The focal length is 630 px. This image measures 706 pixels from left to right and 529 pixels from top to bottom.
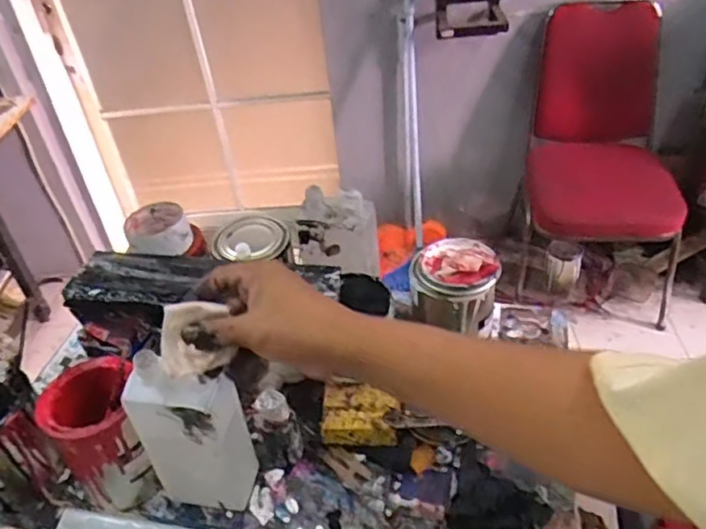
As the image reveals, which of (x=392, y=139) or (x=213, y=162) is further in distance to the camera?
(x=213, y=162)

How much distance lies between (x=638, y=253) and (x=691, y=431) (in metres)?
1.96

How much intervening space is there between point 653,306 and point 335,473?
5.364ft

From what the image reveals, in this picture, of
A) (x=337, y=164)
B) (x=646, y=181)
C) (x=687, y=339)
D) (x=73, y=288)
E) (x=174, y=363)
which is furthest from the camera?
(x=337, y=164)

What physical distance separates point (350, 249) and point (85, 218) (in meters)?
1.88

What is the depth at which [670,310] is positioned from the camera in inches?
79.72

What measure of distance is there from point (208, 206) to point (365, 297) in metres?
1.80

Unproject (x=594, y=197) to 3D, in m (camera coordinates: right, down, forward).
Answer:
(0.689, -0.192, 1.800)

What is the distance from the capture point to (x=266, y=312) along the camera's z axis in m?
0.46

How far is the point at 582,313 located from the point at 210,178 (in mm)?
1419

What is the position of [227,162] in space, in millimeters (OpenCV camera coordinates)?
(-472, -383, 2366)

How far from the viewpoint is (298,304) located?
0.46 meters

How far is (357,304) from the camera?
30.68 inches

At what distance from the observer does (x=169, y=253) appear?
2.739 feet

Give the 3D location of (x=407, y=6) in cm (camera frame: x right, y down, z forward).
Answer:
(15.8, -75.7, 184.6)

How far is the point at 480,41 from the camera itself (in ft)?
6.11

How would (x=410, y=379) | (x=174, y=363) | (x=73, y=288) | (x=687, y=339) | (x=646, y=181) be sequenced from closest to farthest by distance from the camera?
(x=410, y=379) → (x=174, y=363) → (x=73, y=288) → (x=646, y=181) → (x=687, y=339)

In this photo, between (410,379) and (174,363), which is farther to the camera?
(174,363)

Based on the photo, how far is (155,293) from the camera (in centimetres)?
76.4

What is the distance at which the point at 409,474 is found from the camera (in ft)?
2.47

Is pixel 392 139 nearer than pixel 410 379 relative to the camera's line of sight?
No

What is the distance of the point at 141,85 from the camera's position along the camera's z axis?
7.333ft

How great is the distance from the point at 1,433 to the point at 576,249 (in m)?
1.79
